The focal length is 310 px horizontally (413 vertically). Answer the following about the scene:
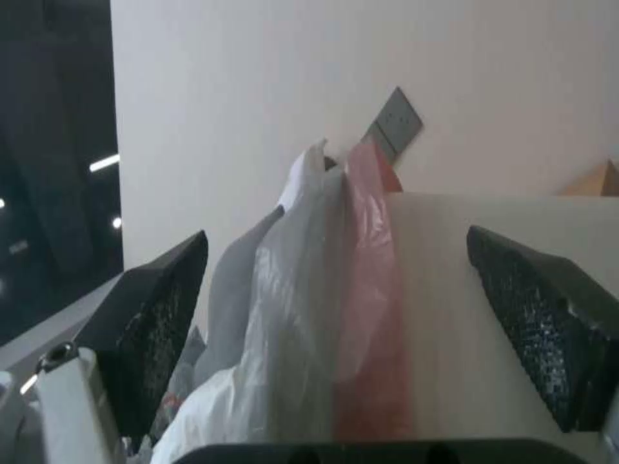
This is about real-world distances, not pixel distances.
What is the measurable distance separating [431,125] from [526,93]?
0.18 m

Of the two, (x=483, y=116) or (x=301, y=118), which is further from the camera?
(x=301, y=118)

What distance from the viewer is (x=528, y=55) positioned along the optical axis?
54.9 cm

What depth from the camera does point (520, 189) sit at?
24.68 inches

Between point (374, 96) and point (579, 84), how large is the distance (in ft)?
1.27

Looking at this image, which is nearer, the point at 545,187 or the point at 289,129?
the point at 545,187

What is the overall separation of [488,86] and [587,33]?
0.15 meters

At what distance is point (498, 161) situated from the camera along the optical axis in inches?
25.08

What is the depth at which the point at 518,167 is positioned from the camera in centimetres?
61.8

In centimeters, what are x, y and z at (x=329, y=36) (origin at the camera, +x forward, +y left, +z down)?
(78.4, -4.8, -36.7)

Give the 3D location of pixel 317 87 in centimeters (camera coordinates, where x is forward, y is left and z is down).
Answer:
(86.1, -1.8, -29.5)

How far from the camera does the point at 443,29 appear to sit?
0.62 meters

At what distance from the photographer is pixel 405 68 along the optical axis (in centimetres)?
69.1

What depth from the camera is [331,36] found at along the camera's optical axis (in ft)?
2.57

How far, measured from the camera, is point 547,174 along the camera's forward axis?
59.0 centimetres

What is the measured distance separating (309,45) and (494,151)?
493mm

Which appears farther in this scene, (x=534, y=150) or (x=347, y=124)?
(x=347, y=124)

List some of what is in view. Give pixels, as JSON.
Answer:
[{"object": "trash can", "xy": [452, 258]}]
